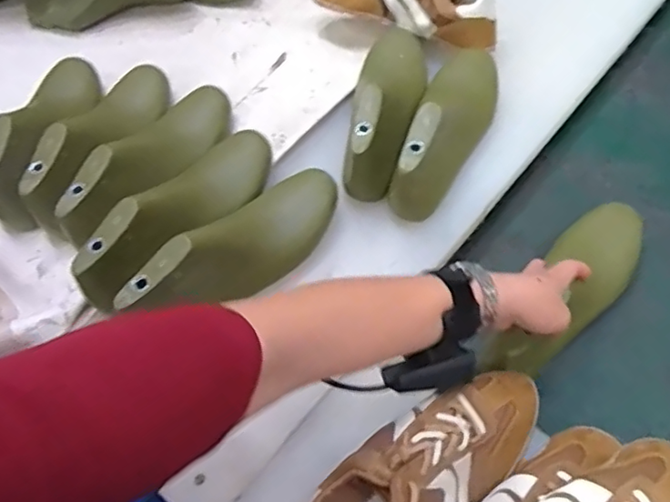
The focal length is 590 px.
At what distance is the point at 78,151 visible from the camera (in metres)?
0.642

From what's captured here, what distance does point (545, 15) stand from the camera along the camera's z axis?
0.795 metres

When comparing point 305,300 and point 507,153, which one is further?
point 507,153

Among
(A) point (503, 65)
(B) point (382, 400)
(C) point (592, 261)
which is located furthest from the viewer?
(A) point (503, 65)

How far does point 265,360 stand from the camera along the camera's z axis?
33.6 centimetres

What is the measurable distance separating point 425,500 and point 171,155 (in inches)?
18.11

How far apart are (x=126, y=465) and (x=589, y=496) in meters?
0.282

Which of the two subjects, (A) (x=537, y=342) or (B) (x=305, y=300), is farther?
(A) (x=537, y=342)

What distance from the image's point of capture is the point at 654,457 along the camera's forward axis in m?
0.391

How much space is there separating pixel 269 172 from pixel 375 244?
0.149 m

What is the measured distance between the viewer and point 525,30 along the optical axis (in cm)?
77.3

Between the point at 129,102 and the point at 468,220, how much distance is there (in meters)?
0.431

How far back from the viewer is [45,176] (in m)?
0.614

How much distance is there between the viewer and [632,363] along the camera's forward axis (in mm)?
575

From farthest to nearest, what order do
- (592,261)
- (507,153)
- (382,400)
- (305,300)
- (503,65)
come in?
(503,65), (507,153), (592,261), (382,400), (305,300)

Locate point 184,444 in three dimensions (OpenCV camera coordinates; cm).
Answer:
(-7.7, 9.9, 30.5)

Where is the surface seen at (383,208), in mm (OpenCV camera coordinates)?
(54, -47, 642)

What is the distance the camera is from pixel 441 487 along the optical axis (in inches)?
17.67

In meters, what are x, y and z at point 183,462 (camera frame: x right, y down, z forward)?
(-0.079, 0.111, 0.312)

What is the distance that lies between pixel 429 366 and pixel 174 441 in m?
0.212

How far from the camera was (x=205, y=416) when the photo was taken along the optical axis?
30.8cm

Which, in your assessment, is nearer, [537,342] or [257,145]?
[537,342]

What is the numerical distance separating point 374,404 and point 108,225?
0.972 feet
